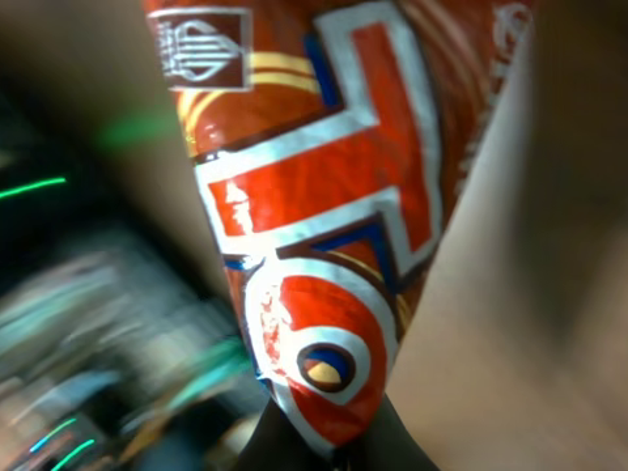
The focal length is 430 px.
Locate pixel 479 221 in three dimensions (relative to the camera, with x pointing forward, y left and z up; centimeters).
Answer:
(13.5, -5.3, 0.4)

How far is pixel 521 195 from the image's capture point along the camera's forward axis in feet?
0.399

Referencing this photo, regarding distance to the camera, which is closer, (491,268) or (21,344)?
(491,268)

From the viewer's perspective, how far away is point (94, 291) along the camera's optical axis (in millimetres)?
238

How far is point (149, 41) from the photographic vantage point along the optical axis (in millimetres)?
173

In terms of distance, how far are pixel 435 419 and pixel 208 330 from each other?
13.7 cm

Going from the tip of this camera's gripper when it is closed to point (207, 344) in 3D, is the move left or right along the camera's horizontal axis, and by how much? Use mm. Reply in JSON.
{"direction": "left", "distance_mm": 65}

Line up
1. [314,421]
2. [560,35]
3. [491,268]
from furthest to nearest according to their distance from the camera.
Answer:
1. [491,268]
2. [560,35]
3. [314,421]

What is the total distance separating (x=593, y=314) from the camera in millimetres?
130

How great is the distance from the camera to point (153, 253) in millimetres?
257

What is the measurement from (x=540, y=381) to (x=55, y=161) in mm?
272

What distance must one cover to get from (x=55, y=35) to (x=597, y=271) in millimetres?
254

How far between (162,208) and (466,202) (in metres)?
0.177

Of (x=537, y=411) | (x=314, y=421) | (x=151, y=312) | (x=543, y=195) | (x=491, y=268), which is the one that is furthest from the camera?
(x=151, y=312)

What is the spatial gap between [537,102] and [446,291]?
0.077 metres

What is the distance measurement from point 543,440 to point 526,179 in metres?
0.123

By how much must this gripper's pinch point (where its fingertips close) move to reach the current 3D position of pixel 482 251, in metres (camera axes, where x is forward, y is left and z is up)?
(0.046, -0.055, 0.029)

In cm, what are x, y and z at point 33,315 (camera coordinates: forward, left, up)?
(21.9, 14.5, -4.2)

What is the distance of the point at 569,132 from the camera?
0.105m

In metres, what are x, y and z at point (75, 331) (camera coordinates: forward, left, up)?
(0.230, 0.129, -0.052)

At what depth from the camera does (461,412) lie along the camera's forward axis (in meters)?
0.199

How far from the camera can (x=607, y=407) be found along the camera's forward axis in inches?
5.79

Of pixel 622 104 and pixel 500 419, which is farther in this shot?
pixel 500 419

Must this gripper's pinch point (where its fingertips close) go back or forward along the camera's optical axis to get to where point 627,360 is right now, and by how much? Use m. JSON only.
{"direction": "forward", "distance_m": 0.037}

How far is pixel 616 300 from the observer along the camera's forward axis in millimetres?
123

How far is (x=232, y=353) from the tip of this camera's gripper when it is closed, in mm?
175

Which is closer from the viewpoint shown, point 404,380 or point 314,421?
point 314,421
